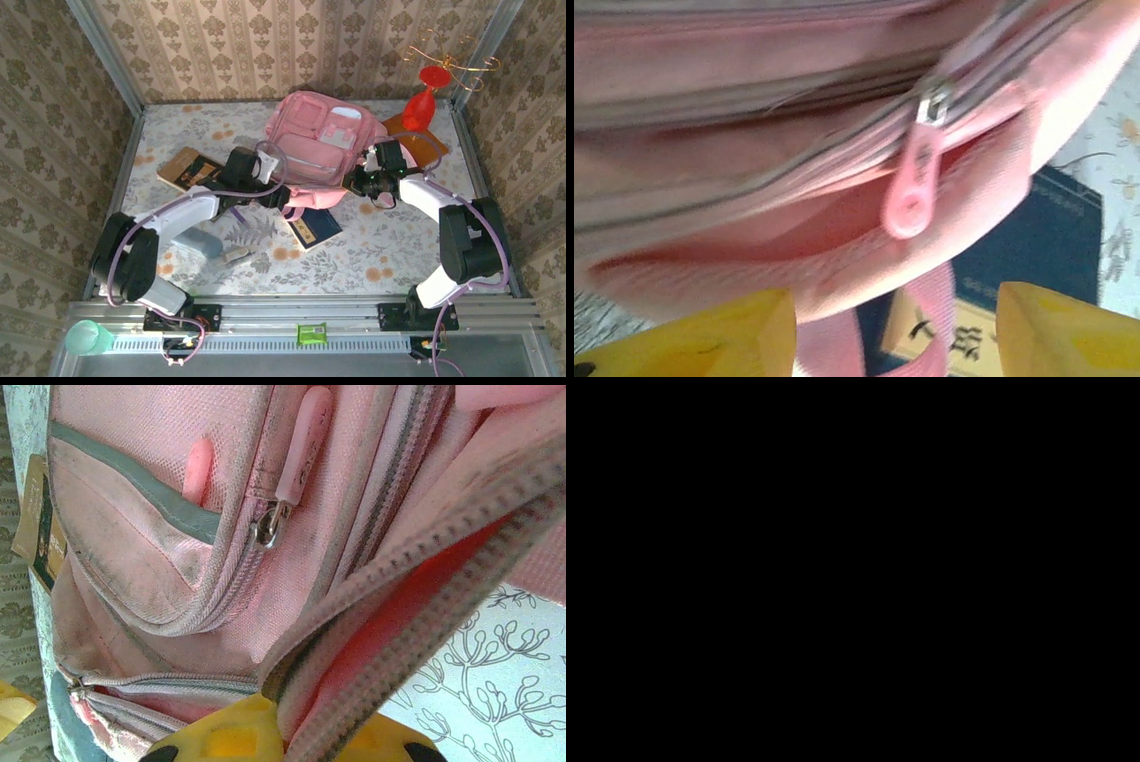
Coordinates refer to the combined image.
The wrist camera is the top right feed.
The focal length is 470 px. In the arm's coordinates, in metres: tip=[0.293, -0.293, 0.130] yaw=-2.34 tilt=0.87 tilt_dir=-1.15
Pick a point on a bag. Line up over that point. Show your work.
Bag: at (740, 88)
Going straight down, the gripper lands at: (840, 307)
Error right in the image ≈ -0.032 m
Error up in the image ≈ 0.061 m
Image right, in the arm's axes = (cos(yaw), sin(yaw)) = (cos(-2.34), sin(-2.34)) = (-0.696, -0.718)
Image up, in the arm's axes = (-sin(yaw), cos(yaw)) = (0.718, -0.696)
Move = error right * image right + error up * image up = -0.032 * (-0.696, -0.718) + 0.061 * (0.718, -0.696) = (0.066, -0.019) m
Goal = tip + move = (0.293, -0.293) + (0.066, -0.019) = (0.359, -0.312) m
Distance to move = sqrt(0.066^2 + (-0.019)^2) = 0.069 m
Lined up before the move (within 0.02 m)? 0.069 >= 0.02, so no
